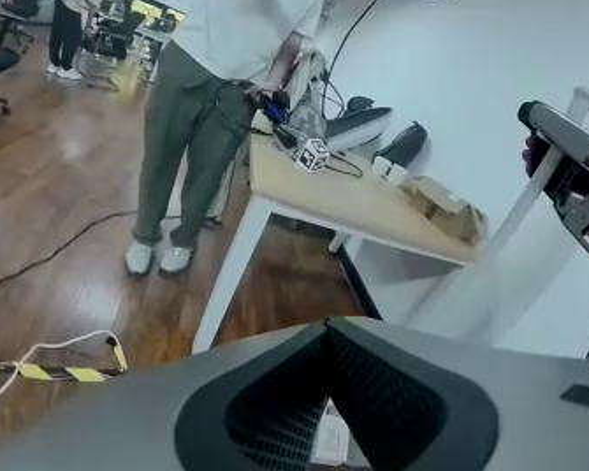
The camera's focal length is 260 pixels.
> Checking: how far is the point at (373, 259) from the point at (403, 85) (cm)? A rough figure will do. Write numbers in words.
One hundred thirty-three centimetres
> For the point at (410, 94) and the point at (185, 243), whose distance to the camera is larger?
The point at (410, 94)
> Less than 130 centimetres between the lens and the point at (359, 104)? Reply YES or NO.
NO
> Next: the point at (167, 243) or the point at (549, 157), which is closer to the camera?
The point at (549, 157)
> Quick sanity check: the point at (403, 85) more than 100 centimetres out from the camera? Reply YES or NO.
YES
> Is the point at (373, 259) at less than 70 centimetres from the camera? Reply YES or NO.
NO
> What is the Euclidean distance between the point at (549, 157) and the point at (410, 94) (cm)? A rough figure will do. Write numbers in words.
One hundred seventy-seven centimetres
